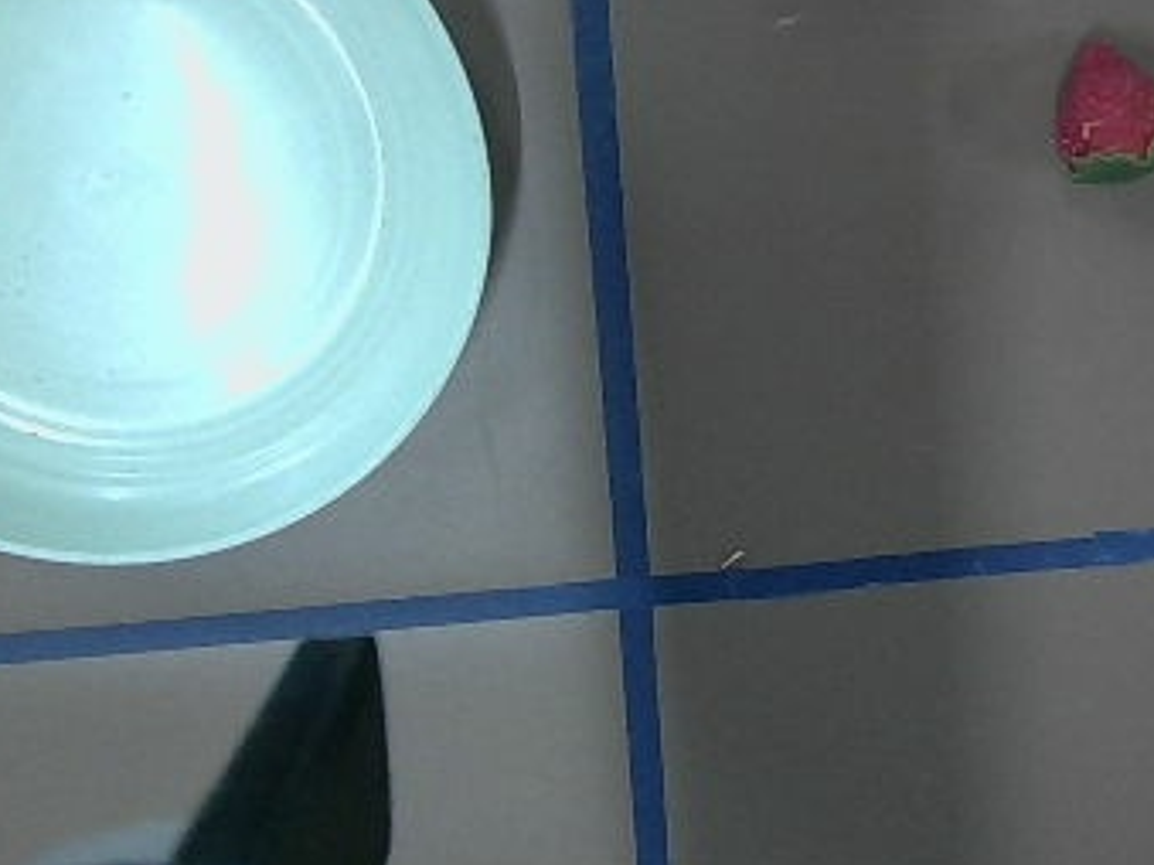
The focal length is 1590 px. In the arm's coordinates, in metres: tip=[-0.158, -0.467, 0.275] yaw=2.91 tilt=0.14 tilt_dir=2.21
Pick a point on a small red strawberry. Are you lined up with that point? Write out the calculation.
Small red strawberry: pixel (1114, 110)
Spot straight below the gripper: (702, 123)
Gap right in the image ≈ 0.104 m
Gap up in the image ≈ 0.005 m
Image right, in the arm's axes = (cos(yaw), sin(yaw)) = (cos(2.91), sin(2.91)) = (-0.973, 0.230)
Image up, in the arm's axes = (-sin(yaw), cos(yaw)) = (-0.230, -0.973)
Move = gap right * image right + gap up * image up = 0.104 * (-0.973, 0.230) + 0.005 * (-0.230, -0.973) = (-0.102, 0.019) m
Goal = tip + move = (-0.158, -0.467) + (-0.102, 0.019) = (-0.260, -0.448) m
Length of the move = sqrt((-0.102)^2 + 0.019^2) = 0.104 m
Lined up (within 0.02 m)? 0.104 >= 0.02, so no
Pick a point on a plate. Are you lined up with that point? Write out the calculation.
Plate: pixel (73, 178)
Spot straight below the gripper: (702, 123)
Gap right in the image ≈ -0.162 m
Gap up in the image ≈ -0.008 m
Image right, in the arm's axes = (cos(yaw), sin(yaw)) = (cos(2.91), sin(2.91)) = (-0.973, 0.230)
Image up, in the arm's axes = (-sin(yaw), cos(yaw)) = (-0.230, -0.973)
Move = gap right * image right + gap up * image up = -0.162 * (-0.973, 0.230) + (-0.008) * (-0.230, -0.973) = (0.159, -0.029) m
Goal = tip + move = (-0.158, -0.467) + (0.159, -0.029) = (0.001, -0.496) m
Length of the move = sqrt(0.159^2 + (-0.029)^2) = 0.162 m
Lined up (within 0.02 m)? 0.162 >= 0.02, so no
